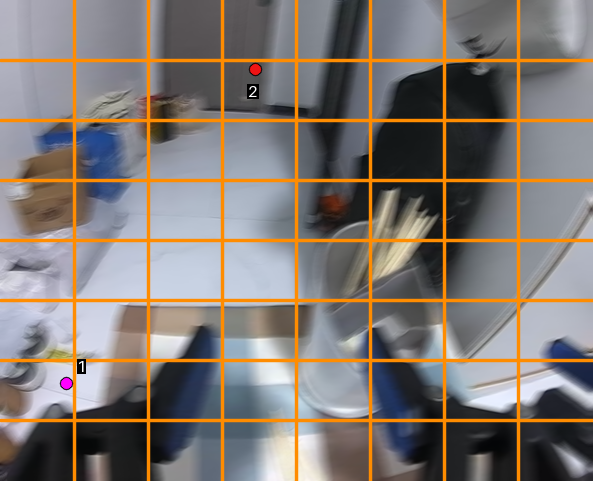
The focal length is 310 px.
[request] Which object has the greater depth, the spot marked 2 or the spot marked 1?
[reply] The spot marked 2
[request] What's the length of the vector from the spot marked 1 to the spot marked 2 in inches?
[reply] 90.6in
